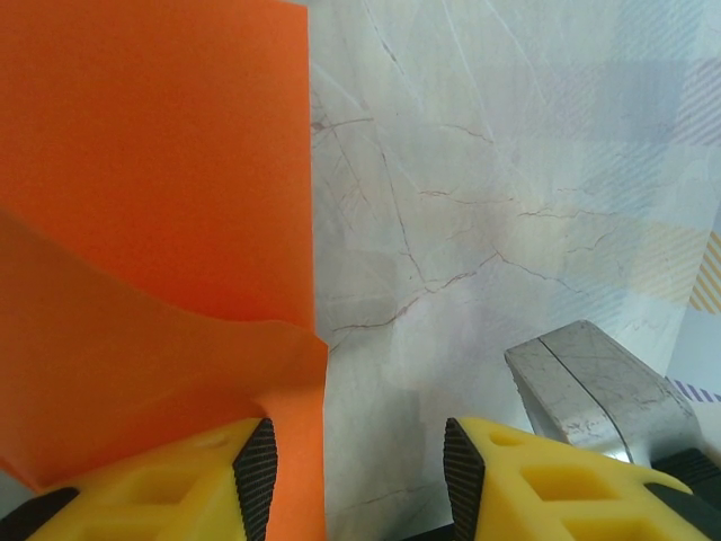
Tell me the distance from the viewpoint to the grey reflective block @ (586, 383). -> Somewhere near 91 mm.
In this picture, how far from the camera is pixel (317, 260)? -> It's roughly 92 mm from the lens.
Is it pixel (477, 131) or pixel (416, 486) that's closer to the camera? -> Should be pixel (477, 131).
